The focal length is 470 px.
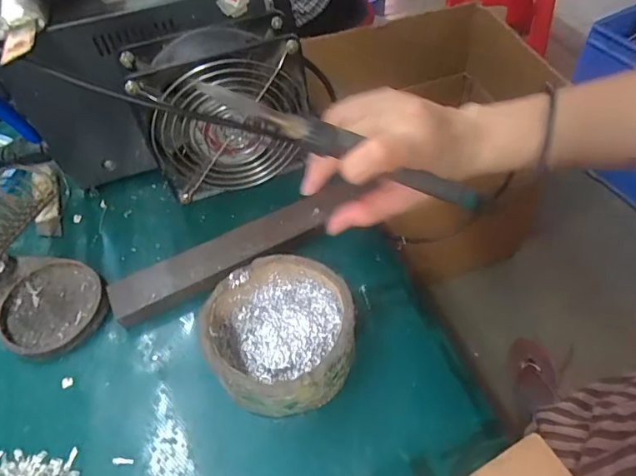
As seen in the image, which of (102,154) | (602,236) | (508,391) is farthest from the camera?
(602,236)

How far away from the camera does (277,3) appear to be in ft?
2.771

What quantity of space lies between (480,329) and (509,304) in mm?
100

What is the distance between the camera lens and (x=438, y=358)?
0.971 ft

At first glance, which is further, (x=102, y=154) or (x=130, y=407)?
(x=102, y=154)

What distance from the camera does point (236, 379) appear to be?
253mm

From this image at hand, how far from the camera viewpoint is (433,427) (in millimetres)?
271

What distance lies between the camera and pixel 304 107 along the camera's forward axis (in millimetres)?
349

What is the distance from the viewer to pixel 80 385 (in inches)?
11.96

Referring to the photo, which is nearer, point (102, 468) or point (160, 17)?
point (102, 468)

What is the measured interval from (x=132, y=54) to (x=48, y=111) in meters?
0.076

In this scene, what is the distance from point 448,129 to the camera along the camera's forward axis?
0.971ft

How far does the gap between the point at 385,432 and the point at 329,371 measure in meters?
0.054

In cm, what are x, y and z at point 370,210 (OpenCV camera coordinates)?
(3.5, -1.8, 30.9)

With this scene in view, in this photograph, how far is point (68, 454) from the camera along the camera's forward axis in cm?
27.7

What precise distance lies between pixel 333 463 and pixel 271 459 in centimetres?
3.5

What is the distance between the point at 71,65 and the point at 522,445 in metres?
0.366

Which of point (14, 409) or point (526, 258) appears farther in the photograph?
point (526, 258)

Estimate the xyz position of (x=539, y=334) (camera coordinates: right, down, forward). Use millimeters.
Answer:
(504, 219, 1033)

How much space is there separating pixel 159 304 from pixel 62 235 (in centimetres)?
11.8

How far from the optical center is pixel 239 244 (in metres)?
0.344

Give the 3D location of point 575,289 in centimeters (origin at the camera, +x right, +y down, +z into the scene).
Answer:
(60.6, 12.1, 106.3)

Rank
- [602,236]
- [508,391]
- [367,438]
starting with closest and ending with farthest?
[367,438], [508,391], [602,236]
